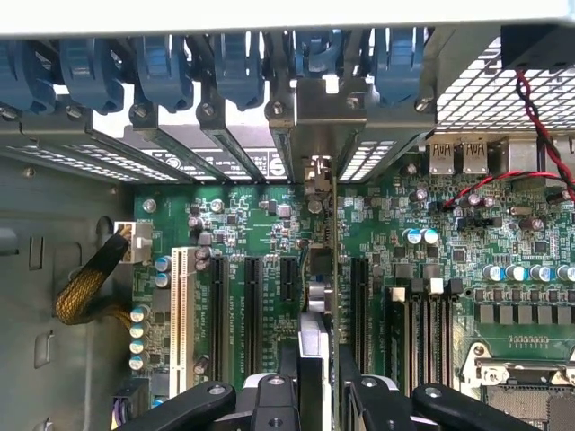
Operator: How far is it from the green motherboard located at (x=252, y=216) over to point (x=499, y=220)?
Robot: Somewhere around 14.2 cm.
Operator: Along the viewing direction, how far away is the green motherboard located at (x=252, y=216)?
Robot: It's roughly 21.3 cm from the lens.
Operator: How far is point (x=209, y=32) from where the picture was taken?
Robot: Roughly 6.3 cm.
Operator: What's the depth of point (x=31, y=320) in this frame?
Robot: Maybe 14.8 cm.
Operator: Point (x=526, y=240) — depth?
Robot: Point (x=526, y=240) sits about 20.2 cm away.
